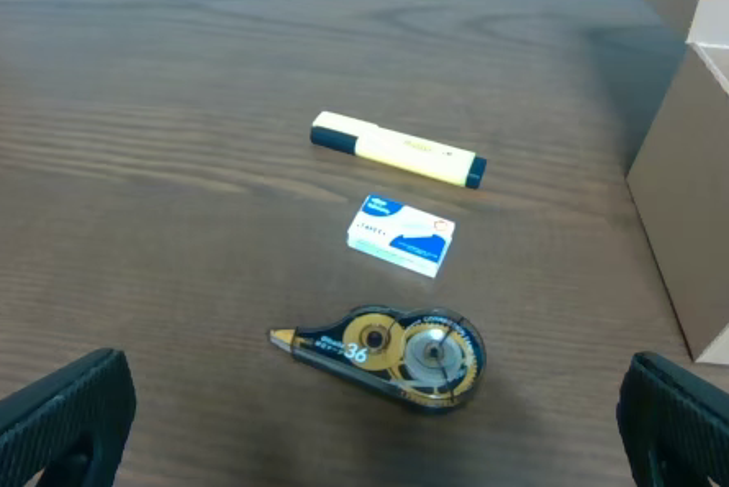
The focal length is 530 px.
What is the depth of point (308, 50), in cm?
45.7
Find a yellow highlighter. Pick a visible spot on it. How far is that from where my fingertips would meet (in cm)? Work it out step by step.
Where the fingertips would meet: pixel (367, 381), depth: about 9.5 cm
Yellow highlighter: pixel (451, 164), depth: about 33.6 cm
Ahead = object depth - fingertip depth = 33.6 - 9.5 = 24.1 cm
Right of the fingertips: about 5.0 cm
Down from the fingertips: about -5.2 cm
Distance = sqrt(ahead^2 + right^2 + down^2) = sqrt(24.1^2 + 5.0^2 + (-5.2)^2) = 25.2 cm
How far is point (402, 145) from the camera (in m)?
0.34
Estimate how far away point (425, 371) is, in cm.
23.6
